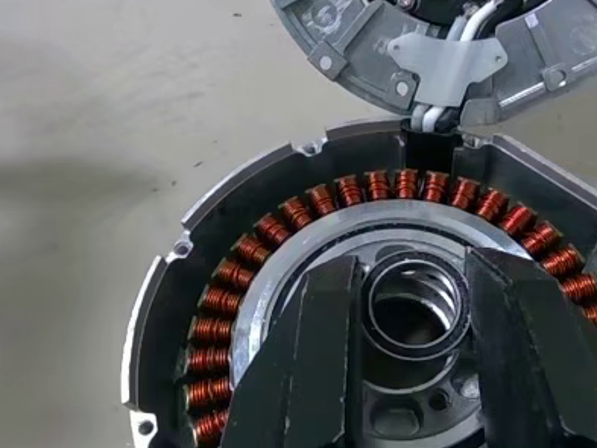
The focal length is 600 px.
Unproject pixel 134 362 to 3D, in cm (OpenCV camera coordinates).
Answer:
(-2.8, 2.4, 10.5)

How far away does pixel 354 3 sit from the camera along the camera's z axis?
0.393 ft

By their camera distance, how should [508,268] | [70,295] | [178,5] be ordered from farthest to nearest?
[178,5] → [70,295] → [508,268]

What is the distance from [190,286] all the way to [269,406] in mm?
53

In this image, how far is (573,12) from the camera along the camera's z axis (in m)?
0.110

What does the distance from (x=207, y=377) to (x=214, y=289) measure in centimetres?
1.7

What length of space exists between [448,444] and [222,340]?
0.044 m

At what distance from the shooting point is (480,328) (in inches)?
3.57

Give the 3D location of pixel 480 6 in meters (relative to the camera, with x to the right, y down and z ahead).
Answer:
(0.037, -0.044, 0.116)

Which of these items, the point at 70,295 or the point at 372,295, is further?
the point at 70,295

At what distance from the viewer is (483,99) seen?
0.117 m

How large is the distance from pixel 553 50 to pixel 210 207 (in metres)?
0.074

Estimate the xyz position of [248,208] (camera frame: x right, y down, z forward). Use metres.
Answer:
(-0.010, -0.003, 0.123)

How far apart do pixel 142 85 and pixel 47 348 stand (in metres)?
0.086

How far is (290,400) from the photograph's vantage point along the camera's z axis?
6.7 cm

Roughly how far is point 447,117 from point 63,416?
0.103 metres

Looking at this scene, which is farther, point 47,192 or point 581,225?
point 47,192

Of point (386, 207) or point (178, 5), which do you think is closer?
point (386, 207)

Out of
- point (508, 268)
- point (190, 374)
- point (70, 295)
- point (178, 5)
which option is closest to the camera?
point (508, 268)

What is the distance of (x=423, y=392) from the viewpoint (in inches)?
3.84

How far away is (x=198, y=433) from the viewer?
102 mm

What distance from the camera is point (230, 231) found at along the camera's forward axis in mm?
122

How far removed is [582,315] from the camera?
0.075 metres
